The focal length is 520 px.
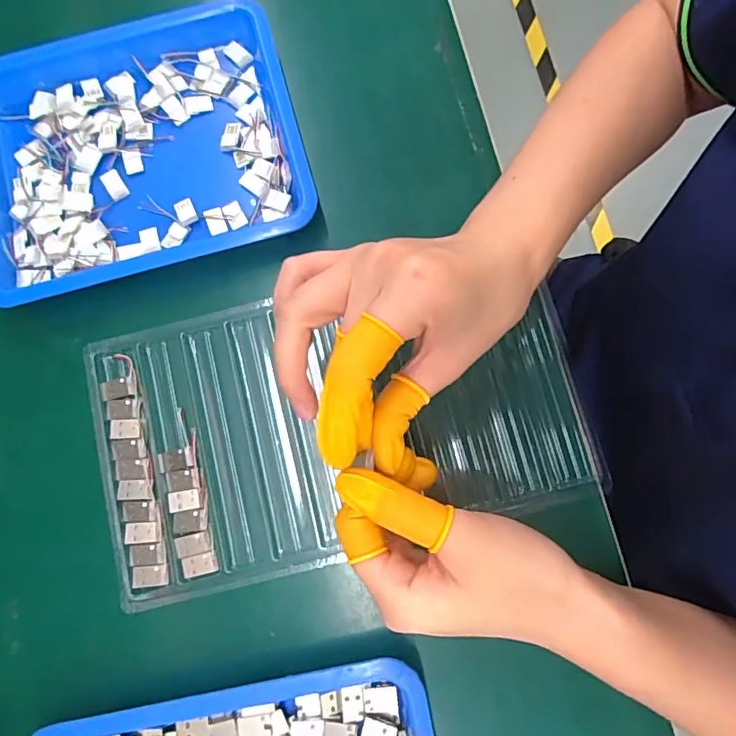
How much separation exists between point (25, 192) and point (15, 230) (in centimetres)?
2.6

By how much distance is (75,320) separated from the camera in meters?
0.330

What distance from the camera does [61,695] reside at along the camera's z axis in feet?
0.921

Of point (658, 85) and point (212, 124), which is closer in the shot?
point (658, 85)

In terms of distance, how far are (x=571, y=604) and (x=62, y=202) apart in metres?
0.370

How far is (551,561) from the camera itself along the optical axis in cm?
21.6

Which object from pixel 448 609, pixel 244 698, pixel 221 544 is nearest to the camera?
pixel 448 609

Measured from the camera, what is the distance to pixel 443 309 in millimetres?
195

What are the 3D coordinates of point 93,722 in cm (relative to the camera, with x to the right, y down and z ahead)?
(-14.6, 18.7, 27.3)

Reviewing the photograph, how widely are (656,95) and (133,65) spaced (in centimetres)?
33.6

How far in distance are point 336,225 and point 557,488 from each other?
0.745 feet

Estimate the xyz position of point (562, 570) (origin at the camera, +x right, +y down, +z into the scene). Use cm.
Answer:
(8.0, 8.3, 21.6)

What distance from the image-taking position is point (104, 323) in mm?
330

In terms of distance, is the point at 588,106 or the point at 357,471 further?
the point at 588,106

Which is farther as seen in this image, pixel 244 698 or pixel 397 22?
pixel 397 22

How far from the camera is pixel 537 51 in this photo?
1.209 metres

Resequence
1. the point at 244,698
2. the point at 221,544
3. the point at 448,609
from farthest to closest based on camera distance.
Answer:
the point at 221,544 > the point at 244,698 > the point at 448,609

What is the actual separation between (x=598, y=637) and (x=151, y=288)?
31.0 cm

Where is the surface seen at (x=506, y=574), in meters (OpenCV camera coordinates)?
(0.055, 0.082, 0.208)

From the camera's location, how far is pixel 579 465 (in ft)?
1.027

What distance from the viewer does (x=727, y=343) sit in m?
0.228

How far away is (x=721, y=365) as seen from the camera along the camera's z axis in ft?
0.757
